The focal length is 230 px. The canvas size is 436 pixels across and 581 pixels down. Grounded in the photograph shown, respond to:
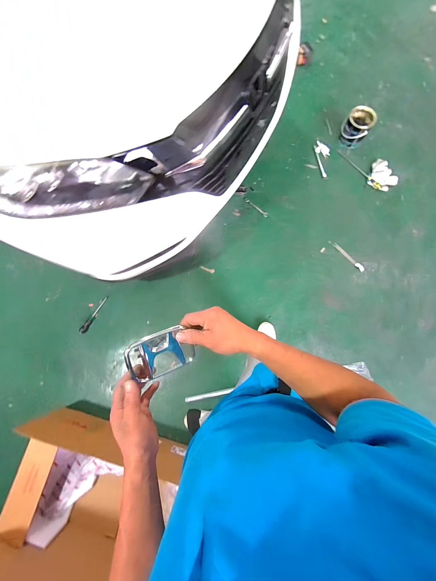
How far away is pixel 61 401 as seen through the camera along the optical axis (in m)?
1.349

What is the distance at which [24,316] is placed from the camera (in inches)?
60.46

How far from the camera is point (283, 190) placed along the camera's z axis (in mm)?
1585

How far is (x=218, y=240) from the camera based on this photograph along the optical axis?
1509 mm

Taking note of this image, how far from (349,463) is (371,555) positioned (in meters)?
0.057

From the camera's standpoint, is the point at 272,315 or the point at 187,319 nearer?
the point at 187,319

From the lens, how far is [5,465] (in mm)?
1306

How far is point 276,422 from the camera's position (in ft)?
1.260

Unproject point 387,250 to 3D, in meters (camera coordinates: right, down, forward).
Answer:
(1.056, -0.247, 1.461)

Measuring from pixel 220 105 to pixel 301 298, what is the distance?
1096 mm

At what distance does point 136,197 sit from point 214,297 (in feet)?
2.824

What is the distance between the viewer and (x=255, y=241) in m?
1.498

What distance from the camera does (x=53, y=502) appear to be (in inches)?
46.72

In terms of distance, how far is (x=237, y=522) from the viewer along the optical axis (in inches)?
7.87

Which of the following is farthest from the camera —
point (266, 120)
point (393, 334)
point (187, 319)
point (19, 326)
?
point (19, 326)

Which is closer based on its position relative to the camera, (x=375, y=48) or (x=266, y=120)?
(x=266, y=120)

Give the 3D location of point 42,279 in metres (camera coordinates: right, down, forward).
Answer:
(-1.165, -0.071, 1.551)

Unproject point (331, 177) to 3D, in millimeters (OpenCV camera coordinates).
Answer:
(749, -742, 1541)

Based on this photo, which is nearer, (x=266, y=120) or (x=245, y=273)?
(x=266, y=120)

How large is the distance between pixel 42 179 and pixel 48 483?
57.09 inches

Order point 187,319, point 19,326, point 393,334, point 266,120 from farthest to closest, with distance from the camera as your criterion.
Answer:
point 19,326, point 393,334, point 266,120, point 187,319

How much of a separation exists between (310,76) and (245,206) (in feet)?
3.292

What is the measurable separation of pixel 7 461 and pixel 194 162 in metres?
1.847
